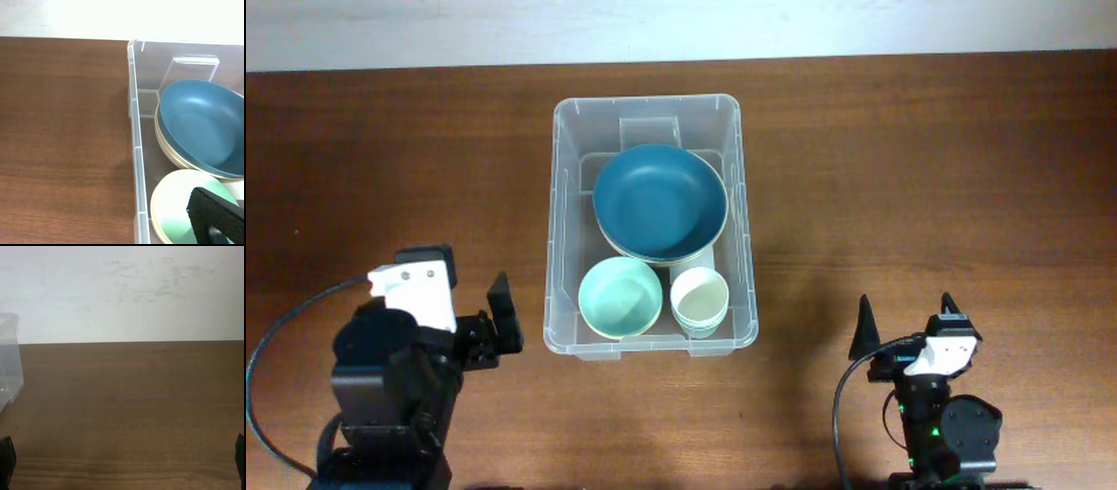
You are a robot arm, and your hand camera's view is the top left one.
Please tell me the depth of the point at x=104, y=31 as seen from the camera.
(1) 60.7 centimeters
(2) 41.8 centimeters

(1)

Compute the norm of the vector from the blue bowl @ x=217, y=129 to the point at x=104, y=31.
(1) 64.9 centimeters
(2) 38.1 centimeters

(2)

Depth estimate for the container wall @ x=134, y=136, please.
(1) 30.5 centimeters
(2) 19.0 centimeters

(1)

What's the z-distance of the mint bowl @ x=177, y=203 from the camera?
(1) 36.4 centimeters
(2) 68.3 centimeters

(1)

